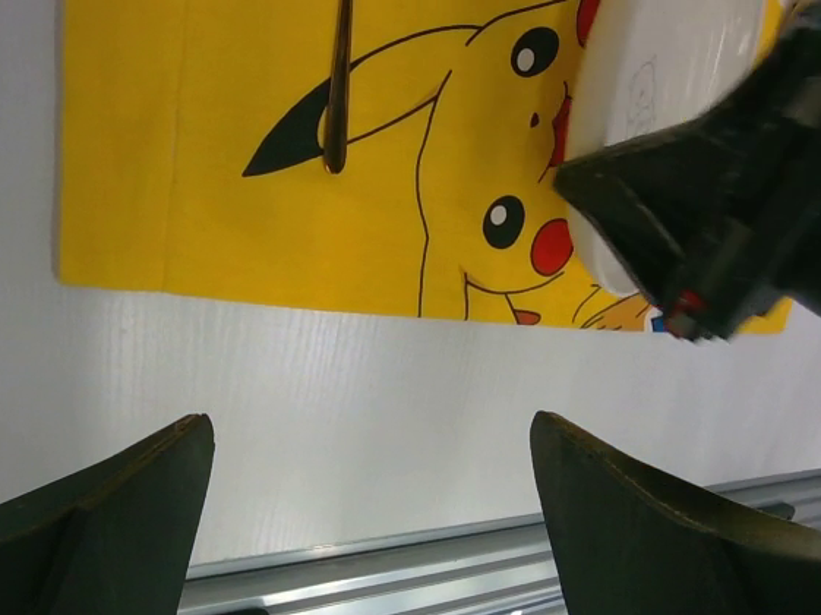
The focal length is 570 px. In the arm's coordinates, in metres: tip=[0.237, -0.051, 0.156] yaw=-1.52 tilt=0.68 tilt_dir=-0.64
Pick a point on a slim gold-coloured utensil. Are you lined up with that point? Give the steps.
Slim gold-coloured utensil: at (337, 110)
Where the gripper would land if it went straight down: (235, 297)
Offset right in the image ~ 0.054 m
Offset up in the image ~ 0.081 m
Image right, in the arm's axes = (cos(yaw), sin(yaw)) = (cos(-1.52), sin(-1.52)) = (0.051, -0.999)
Image up, in the arm's axes = (-sin(yaw), cos(yaw)) = (0.999, 0.051)
Move = offset right * image right + offset up * image up = 0.054 * (0.051, -0.999) + 0.081 * (0.999, 0.051) = (0.084, -0.050) m
Goal = tip + move = (0.237, -0.051) + (0.084, -0.050) = (0.321, -0.101) m
Length of the move = sqrt(0.084**2 + (-0.050)**2) = 0.098 m
Lined up (within 0.02 m)? 0.098 >= 0.02, so no
